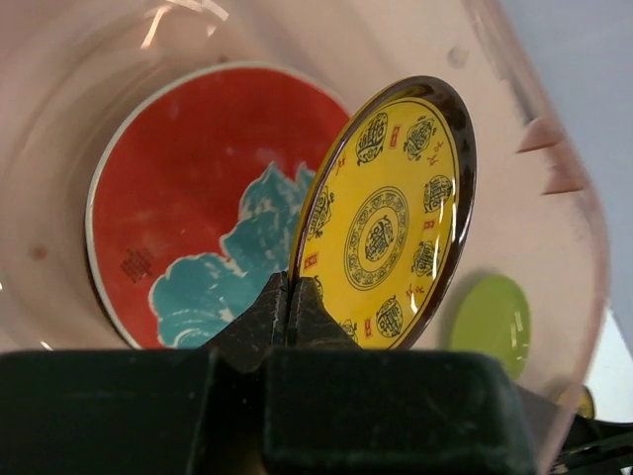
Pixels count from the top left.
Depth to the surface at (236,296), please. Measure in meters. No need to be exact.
0.26 meters or so.

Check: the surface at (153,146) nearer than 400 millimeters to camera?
Yes

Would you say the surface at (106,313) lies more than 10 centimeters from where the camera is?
Yes

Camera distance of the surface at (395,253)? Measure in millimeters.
Estimated at 207 millimeters.

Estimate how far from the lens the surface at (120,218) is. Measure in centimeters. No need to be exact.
It's about 22 centimeters away.

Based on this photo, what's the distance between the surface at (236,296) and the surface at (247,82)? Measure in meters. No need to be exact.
The distance is about 0.14 meters.

